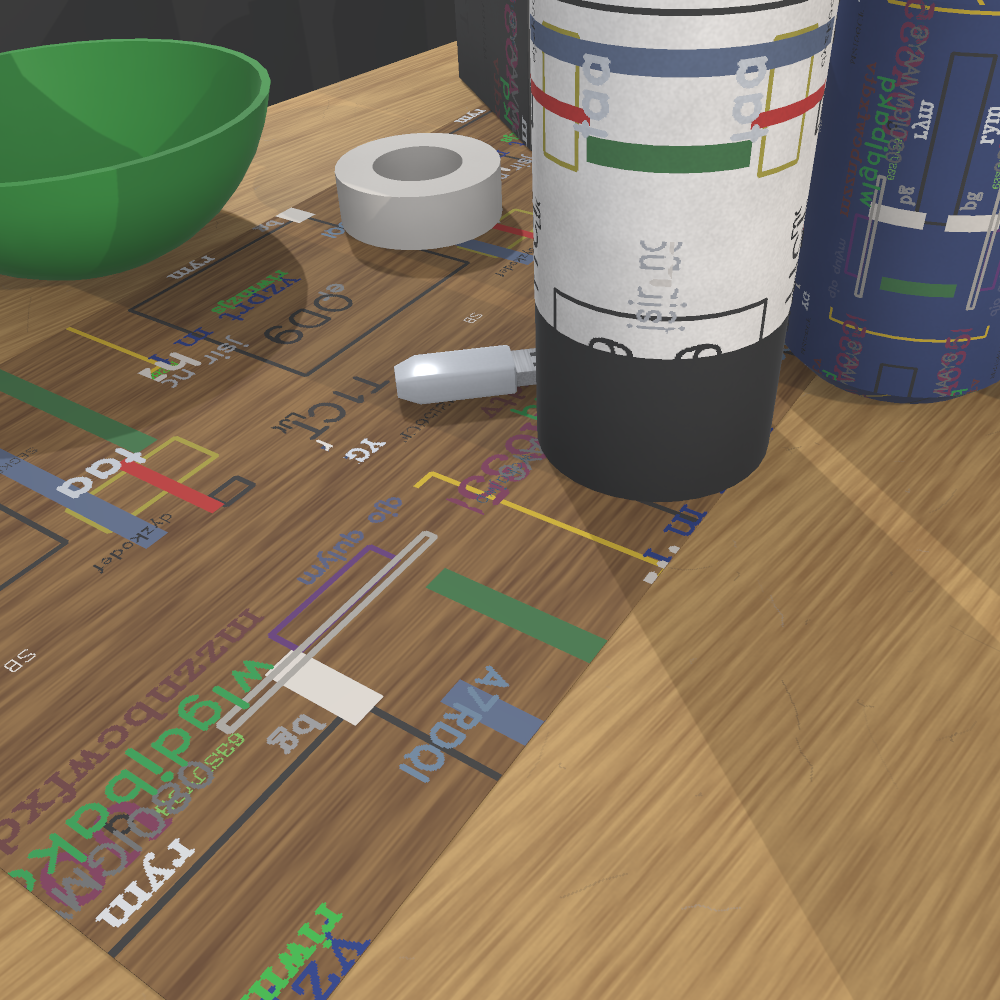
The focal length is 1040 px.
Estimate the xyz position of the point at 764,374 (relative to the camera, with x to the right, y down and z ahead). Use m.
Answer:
(0.060, -0.029, 0.238)

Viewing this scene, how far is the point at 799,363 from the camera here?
0.295 m

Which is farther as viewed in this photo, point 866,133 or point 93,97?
point 93,97

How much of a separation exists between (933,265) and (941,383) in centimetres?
3.4

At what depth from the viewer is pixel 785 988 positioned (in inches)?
6.31

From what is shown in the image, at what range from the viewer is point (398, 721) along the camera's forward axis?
7.96 inches

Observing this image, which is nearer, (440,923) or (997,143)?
(440,923)

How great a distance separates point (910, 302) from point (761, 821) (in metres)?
0.137

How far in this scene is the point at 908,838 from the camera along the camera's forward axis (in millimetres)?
179

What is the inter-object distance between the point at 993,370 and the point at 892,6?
3.81 inches

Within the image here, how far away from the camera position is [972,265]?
246 mm

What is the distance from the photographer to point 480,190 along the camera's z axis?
357mm

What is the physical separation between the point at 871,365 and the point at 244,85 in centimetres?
24.4

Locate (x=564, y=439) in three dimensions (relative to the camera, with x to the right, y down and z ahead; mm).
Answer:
(16, -15, 253)

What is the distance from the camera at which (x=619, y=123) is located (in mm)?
196

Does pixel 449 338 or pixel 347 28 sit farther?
pixel 347 28

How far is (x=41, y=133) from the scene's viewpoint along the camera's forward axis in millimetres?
398

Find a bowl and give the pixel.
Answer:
[112, 125]
